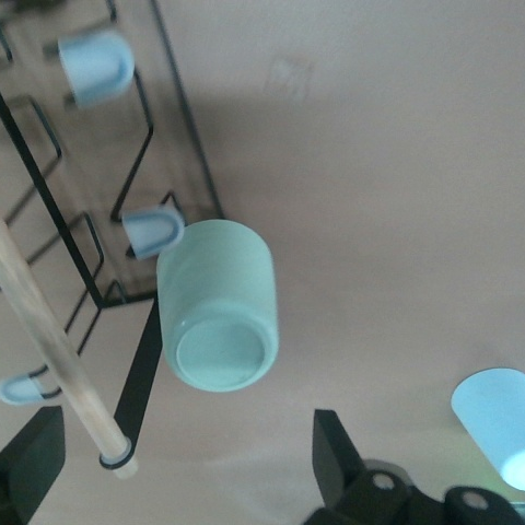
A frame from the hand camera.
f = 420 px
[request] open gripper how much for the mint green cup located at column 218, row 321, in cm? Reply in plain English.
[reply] For the mint green cup located at column 218, row 321, the width is 6.4 centimeters.
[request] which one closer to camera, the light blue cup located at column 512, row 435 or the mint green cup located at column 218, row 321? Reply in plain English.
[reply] Comparing the light blue cup located at column 512, row 435 and the mint green cup located at column 218, row 321, the smaller distance from the camera belongs to the mint green cup.
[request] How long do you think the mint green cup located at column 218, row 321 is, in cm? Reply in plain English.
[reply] Measured end to end, the mint green cup located at column 218, row 321 is approximately 10.1 centimeters.
